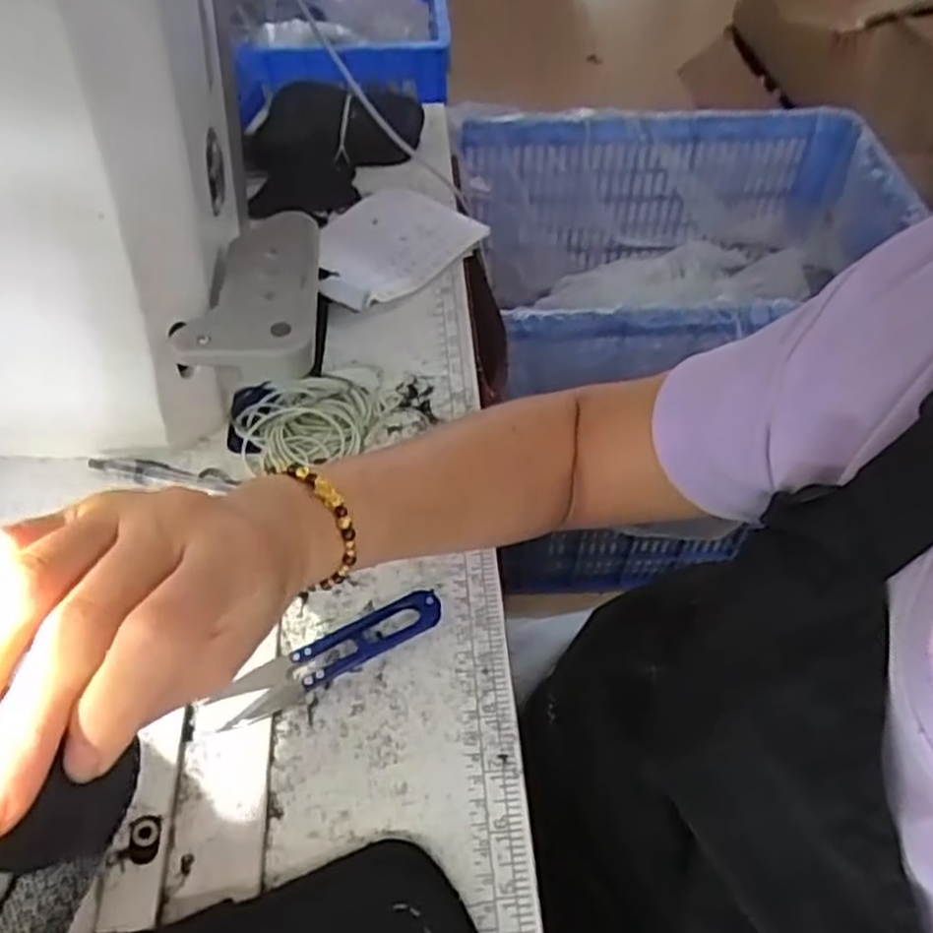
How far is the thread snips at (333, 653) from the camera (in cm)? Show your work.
Opposite edges: (211, 719), (440, 607)
True size: about 12.9 cm
Size in pixels = sqrt((440 - 211)^2 + (719 - 607)^2) = 255 px
Focal length: about 770 px
Distance = focal length * true size / size in pixels = 770 * 12.9 / 255 = 39.0 cm
